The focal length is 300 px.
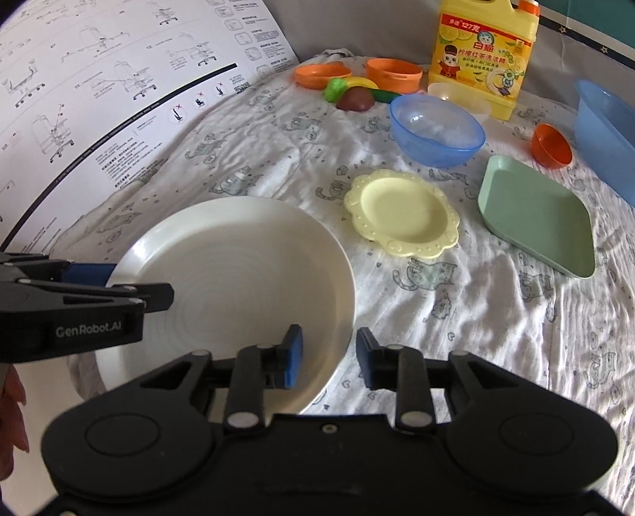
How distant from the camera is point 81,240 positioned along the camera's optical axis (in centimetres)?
24.6

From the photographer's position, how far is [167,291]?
0.539 feet

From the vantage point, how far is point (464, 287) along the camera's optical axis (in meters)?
0.198

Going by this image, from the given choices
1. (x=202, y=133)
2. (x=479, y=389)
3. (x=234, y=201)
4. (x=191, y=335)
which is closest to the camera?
(x=479, y=389)

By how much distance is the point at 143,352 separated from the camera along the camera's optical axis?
153 millimetres

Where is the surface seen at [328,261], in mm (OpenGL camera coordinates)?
(0, 0, -181)

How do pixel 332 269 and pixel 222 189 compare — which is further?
pixel 222 189

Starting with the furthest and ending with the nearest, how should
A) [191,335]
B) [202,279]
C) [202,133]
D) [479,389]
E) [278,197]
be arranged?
[202,133] → [278,197] → [202,279] → [191,335] → [479,389]

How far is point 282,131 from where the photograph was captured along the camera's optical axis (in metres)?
0.327

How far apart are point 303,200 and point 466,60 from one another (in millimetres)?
339

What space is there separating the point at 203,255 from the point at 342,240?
103 mm

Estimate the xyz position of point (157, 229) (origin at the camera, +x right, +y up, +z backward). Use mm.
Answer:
(-129, 25, -196)

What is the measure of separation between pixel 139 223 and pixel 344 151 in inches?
8.79

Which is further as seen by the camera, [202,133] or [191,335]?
[202,133]

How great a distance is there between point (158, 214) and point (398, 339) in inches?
9.67

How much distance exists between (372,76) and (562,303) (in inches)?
15.68

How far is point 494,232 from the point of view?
226 mm

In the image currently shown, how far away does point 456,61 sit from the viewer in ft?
1.094

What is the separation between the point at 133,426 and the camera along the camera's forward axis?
0.148 feet

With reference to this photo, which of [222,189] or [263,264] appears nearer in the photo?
[263,264]

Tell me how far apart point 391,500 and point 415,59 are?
2.131 ft

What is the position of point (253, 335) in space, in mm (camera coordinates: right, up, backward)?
(-44, -43, -166)

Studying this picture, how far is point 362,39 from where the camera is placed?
0.491 metres
